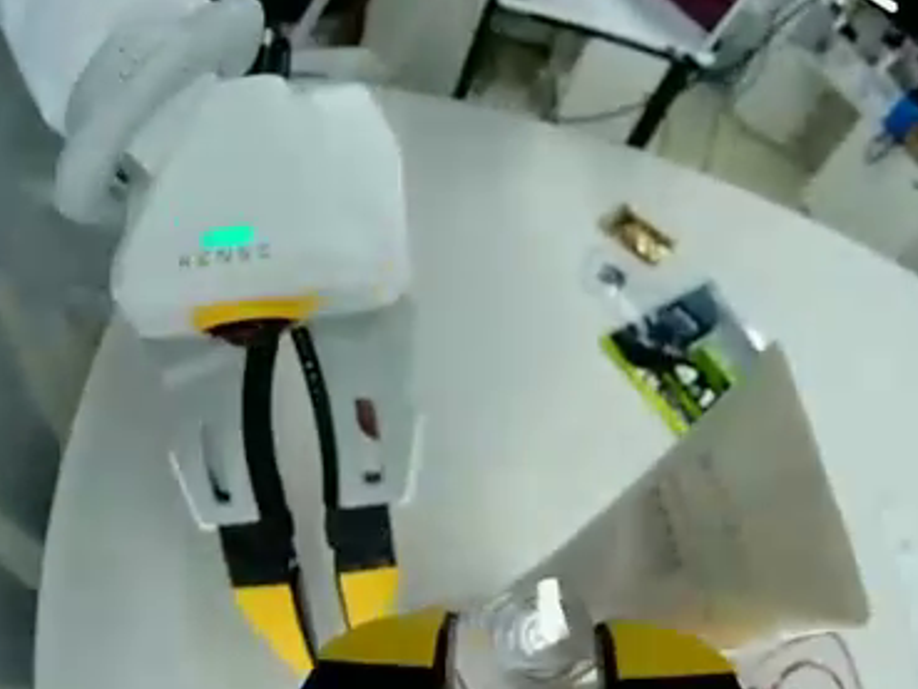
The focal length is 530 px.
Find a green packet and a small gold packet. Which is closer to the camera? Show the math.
Green packet: at (672, 351), depth ≈ 37.8 cm
Small gold packet: at (640, 232), depth ≈ 45.7 cm
Compare the depths: 37.8 < 45.7
Answer: green packet
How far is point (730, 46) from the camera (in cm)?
49.3
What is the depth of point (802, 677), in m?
0.260
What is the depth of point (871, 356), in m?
0.518
